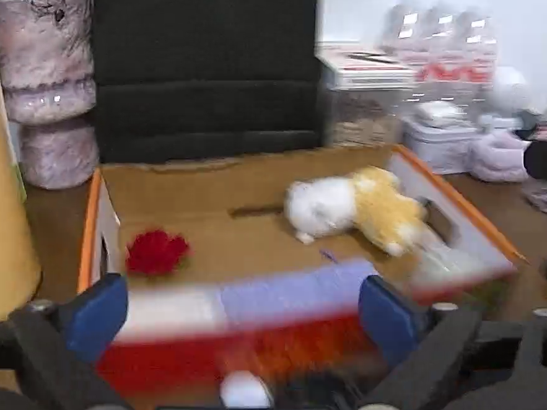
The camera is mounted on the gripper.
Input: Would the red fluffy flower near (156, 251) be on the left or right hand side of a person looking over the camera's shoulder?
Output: left
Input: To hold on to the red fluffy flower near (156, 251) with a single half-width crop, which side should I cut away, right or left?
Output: right
